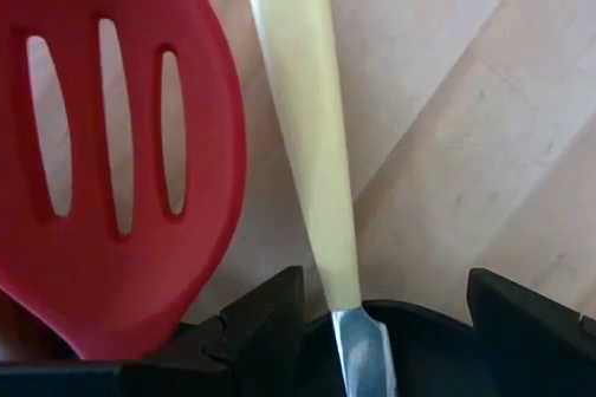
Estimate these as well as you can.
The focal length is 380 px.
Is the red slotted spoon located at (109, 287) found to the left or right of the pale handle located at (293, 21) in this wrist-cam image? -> left
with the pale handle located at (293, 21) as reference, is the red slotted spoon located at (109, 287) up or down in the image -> down
